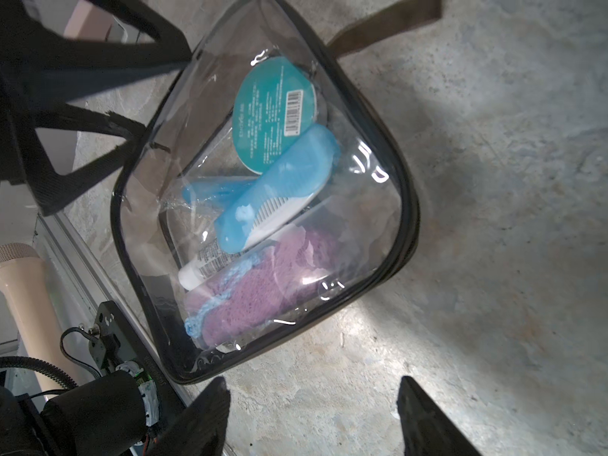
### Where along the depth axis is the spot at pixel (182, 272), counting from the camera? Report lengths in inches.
6.6

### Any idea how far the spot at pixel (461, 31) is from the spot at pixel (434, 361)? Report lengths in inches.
6.0

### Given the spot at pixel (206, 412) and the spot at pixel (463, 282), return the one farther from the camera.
spot at pixel (463, 282)

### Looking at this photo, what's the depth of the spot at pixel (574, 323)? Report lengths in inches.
4.0

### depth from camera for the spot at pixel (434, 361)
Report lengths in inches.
5.0

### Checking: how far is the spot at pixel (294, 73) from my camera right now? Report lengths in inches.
5.5

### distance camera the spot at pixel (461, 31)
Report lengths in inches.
4.9

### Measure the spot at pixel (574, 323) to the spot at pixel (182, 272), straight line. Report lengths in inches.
8.1

